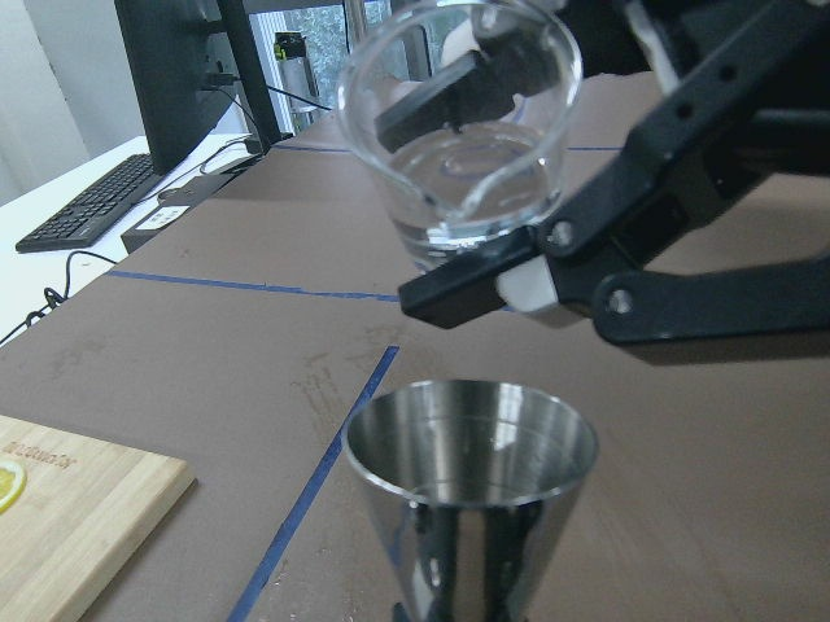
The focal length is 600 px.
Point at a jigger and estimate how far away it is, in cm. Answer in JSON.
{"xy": [471, 467], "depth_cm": 19.3}
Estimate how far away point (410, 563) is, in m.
0.156
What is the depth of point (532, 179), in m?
0.138
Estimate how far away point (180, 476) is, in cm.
40.9
